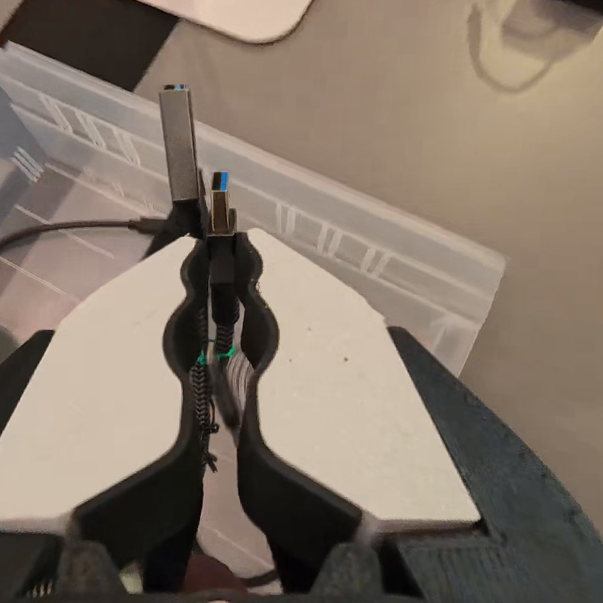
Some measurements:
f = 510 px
Pixel (147, 448) — depth, in millimeters? Just the number.
Answer:
70
Pixel (390, 348) from pixel (308, 507), distance, in millimeters? Just the number.
Answer:
35
Can you measure pixel (147, 448) to pixel (54, 260), in millimeters? Just the number.
Answer:
273
Which has the larger depth value, pixel (390, 348) or pixel (240, 89)?
Answer:
pixel (240, 89)
